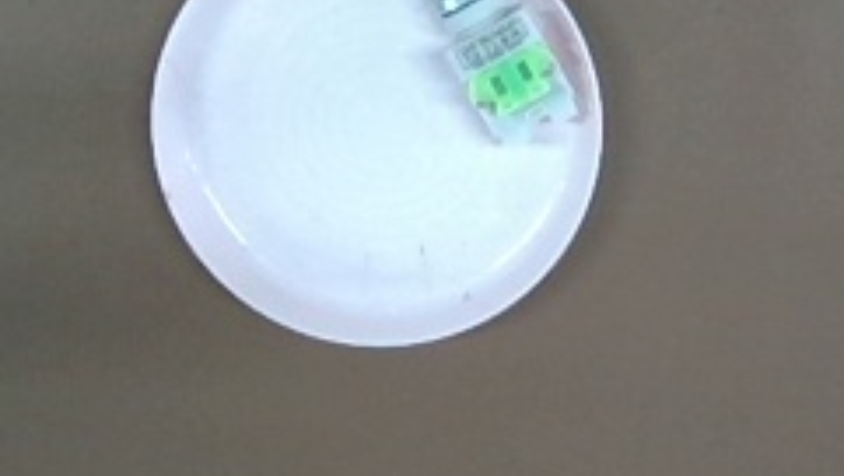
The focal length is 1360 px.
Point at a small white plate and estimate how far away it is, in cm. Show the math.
Pixel: (341, 187)
Endpoints: (152, 124), (600, 124)
Apparent size = 600 - 152 = 448 px
Real size ≈ 18.5 cm
Distance from the camera = focal length · real size / apparent size = 1360 · 18.5 / 448 = 56.2 cm
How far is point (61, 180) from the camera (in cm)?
58.1
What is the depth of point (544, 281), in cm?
58.1
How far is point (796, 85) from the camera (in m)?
0.566
